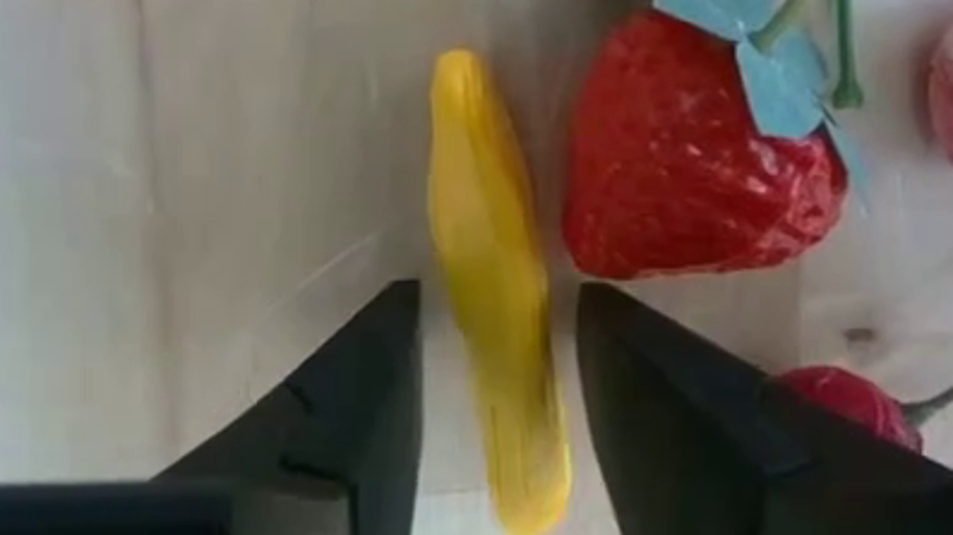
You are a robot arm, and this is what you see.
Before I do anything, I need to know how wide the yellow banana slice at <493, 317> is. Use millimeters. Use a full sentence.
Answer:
The yellow banana slice at <493, 317> has a width of 13 millimeters.
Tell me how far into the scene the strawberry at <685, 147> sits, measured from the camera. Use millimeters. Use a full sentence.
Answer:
From where the picture was taken, the strawberry at <685, 147> is about 79 millimeters away.
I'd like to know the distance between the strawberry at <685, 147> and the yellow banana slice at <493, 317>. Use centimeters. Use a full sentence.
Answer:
The distance separating the strawberry at <685, 147> and the yellow banana slice at <493, 317> is roughly 3.6 centimeters.
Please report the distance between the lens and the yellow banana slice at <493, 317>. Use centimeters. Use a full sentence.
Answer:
Seen from the camera, the yellow banana slice at <493, 317> lies at a depth of 10.2 centimeters.
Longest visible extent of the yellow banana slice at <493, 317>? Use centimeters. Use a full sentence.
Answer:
Along its longest axis, the yellow banana slice at <493, 317> measures 6.7 centimeters.
